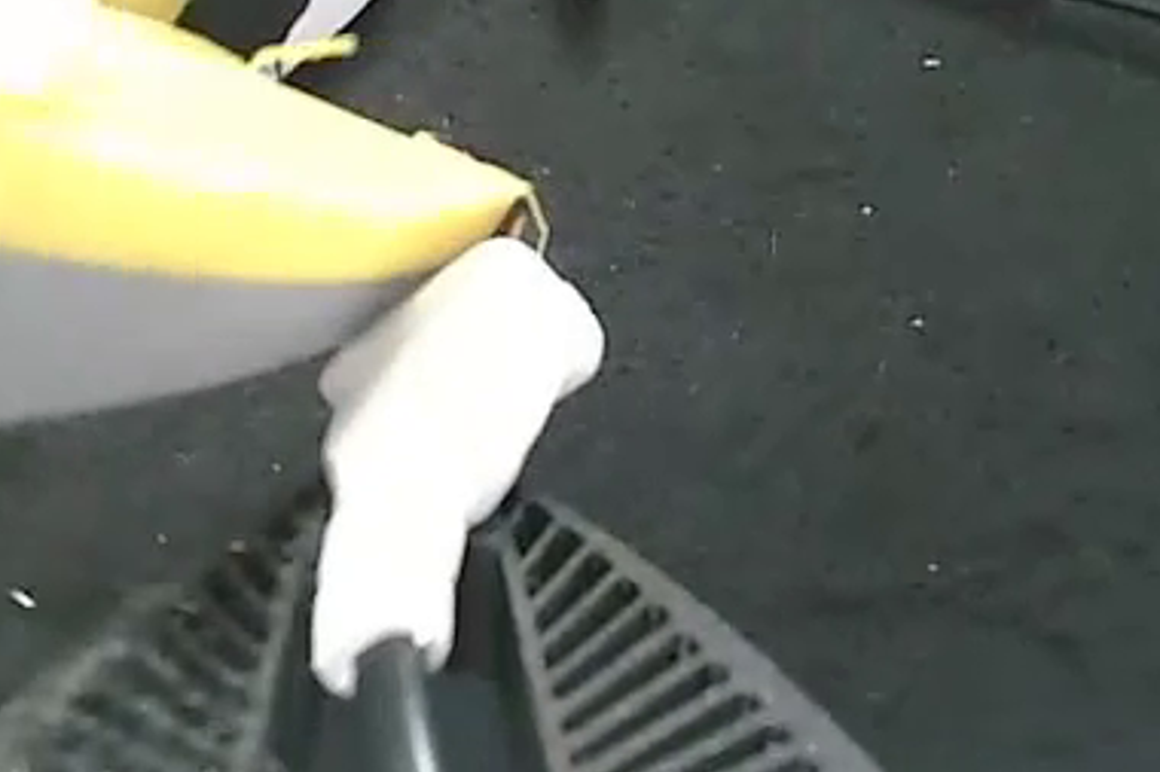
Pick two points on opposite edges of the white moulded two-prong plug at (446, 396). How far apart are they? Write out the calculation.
True size ≈ 3.9 cm
Endpoints: (311, 651), (525, 249)
Apparent size = √((525 − 311)² + (651 − 249)²) = 455 px
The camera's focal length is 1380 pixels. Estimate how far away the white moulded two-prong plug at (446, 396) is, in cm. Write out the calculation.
Distance from the camera = focal length × true size ÷ apparent size = 1380 × 3.9 ÷ 455 = 11.8 cm
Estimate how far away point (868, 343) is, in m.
0.243
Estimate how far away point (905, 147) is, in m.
0.267
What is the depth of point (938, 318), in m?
0.248
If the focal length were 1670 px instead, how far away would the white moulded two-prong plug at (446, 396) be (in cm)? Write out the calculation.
Distance from the camera = focal length × true size ÷ apparent size = 1670 × 3.9 ÷ 455 = 14.3 cm
